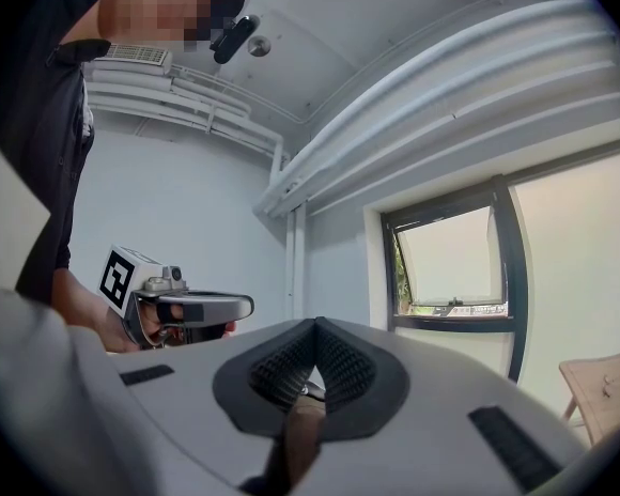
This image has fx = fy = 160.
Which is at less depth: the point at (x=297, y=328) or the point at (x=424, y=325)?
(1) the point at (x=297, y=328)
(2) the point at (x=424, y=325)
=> (1)
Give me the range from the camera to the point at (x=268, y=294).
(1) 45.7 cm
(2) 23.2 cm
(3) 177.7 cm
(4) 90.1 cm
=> (3)
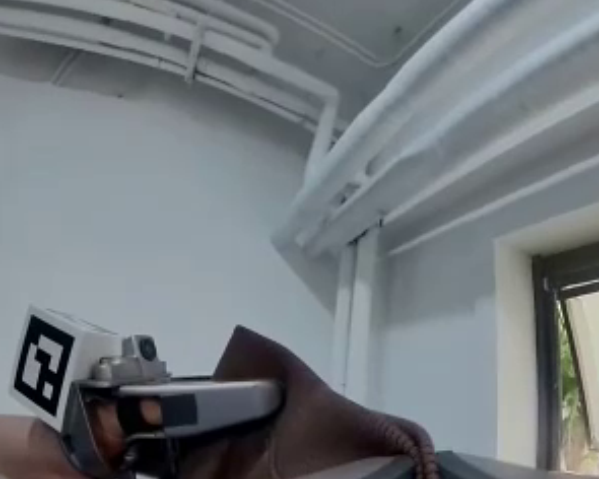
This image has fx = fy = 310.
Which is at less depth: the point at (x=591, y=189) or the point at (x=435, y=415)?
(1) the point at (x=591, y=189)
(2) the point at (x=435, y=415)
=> (1)
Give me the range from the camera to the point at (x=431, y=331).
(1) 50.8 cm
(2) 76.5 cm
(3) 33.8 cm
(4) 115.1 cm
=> (4)
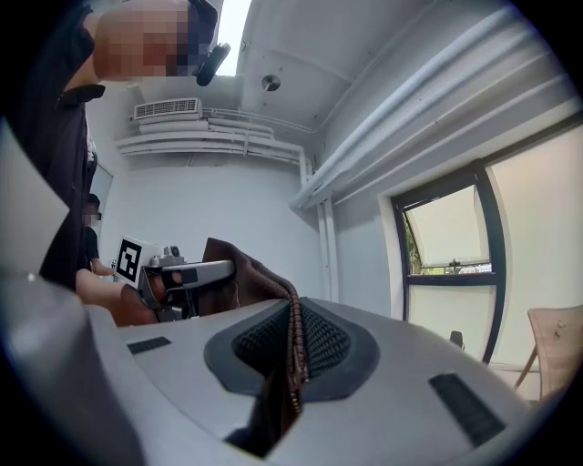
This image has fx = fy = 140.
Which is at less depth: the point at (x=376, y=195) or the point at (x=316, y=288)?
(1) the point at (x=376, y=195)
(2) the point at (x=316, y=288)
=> (1)
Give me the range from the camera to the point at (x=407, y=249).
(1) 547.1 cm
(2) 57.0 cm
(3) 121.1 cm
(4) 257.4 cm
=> (3)
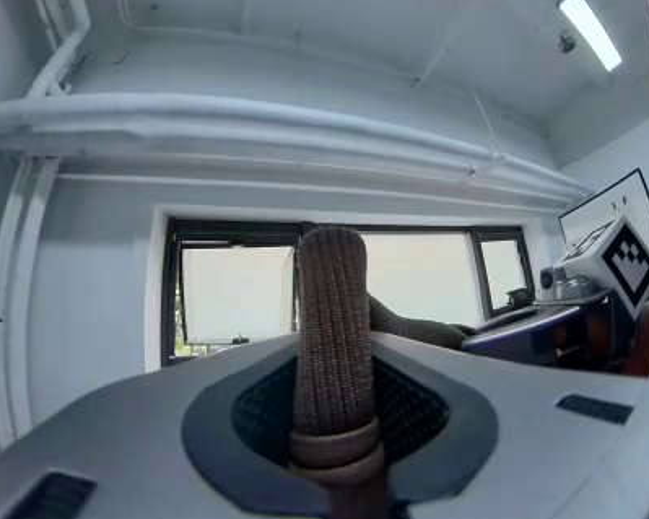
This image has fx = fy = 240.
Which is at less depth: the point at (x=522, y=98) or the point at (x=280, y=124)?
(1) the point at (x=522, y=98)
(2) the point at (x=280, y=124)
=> (2)
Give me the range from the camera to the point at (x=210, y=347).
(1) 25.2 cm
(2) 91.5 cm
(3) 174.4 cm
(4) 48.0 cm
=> (3)
